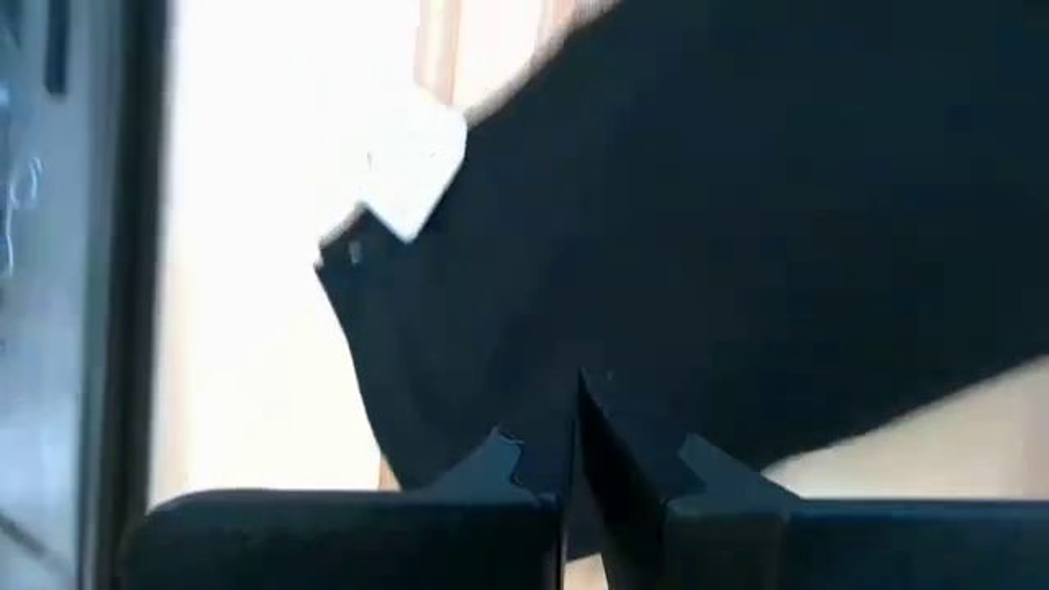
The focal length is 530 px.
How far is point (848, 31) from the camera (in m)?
0.11
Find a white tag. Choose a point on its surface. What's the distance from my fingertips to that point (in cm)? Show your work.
Where the fingertips would meet: at (578, 393), depth ≈ 11.0 cm
White tag: at (417, 141), depth ≈ 16.9 cm
Ahead = object depth - fingertip depth = 16.9 - 11.0 = 5.9 cm
Right of the fingertips ≈ -4.6 cm
Down from the fingertips ≈ -6.9 cm
Straight-line distance = sqrt(ahead^2 + right^2 + down^2) = sqrt(5.9^2 + (-4.6)^2 + (-6.9)^2) = 10.2 cm
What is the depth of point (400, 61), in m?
0.17
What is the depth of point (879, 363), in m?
0.11
